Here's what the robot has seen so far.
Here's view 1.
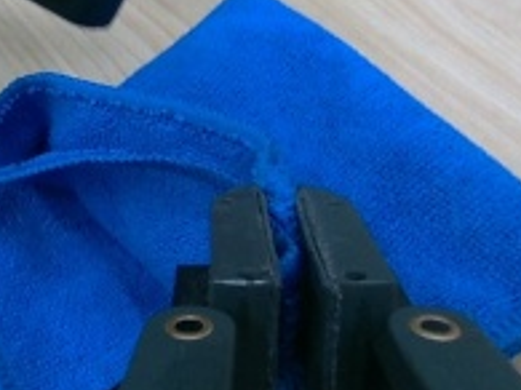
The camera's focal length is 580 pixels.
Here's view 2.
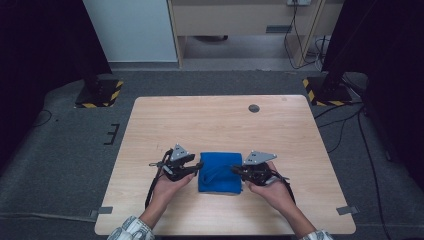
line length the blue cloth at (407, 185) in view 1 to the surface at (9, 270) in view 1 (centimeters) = 12
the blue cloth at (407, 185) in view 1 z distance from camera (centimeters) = 17
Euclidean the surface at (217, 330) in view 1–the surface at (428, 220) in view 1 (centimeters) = 11
